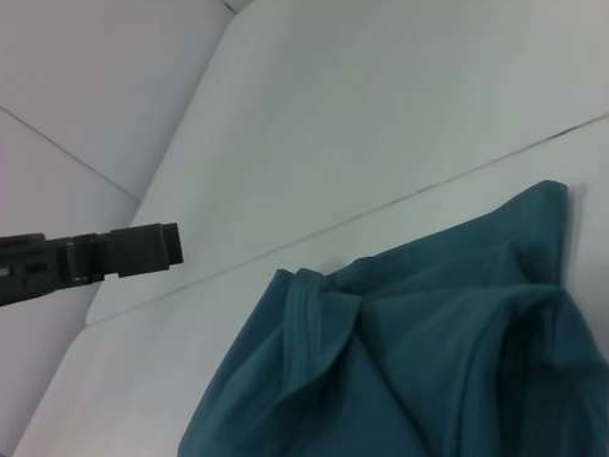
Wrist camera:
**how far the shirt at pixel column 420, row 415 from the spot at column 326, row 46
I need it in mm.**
575 mm

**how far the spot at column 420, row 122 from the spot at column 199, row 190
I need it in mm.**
389 mm

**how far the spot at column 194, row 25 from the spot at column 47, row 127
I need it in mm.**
308 mm

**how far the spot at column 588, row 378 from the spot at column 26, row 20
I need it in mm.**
926 mm

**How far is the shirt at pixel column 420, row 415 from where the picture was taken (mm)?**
358 mm

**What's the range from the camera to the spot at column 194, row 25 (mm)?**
1201 mm

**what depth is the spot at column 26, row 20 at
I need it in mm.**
1028 mm

